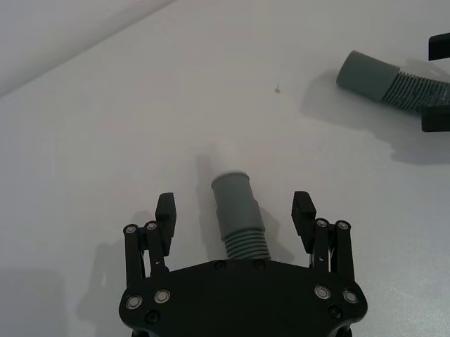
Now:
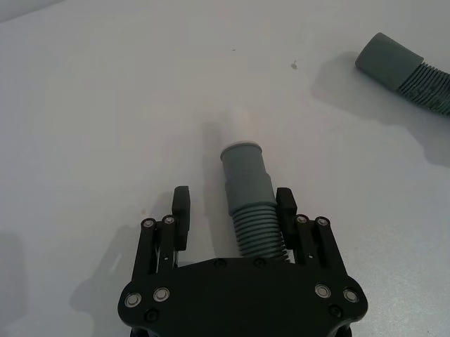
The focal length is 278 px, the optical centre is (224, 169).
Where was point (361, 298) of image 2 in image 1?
on the gripper
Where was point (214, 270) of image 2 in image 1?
on the gripper
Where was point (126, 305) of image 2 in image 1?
on the gripper
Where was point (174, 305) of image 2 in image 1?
on the gripper
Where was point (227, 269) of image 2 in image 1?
on the gripper
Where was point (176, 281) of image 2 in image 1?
on the gripper
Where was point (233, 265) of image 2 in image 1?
on the gripper
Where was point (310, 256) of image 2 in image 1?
on the gripper
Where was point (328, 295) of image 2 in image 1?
on the gripper
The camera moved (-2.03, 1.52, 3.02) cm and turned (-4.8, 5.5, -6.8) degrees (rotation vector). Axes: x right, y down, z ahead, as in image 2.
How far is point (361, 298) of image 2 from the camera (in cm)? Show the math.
Match in image 1: it moves with the camera, so can't triangulate
Estimated depth ≈ 9.3 cm
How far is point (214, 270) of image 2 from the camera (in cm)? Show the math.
Match in image 1: it moves with the camera, so can't triangulate
Estimated depth ≈ 10.0 cm
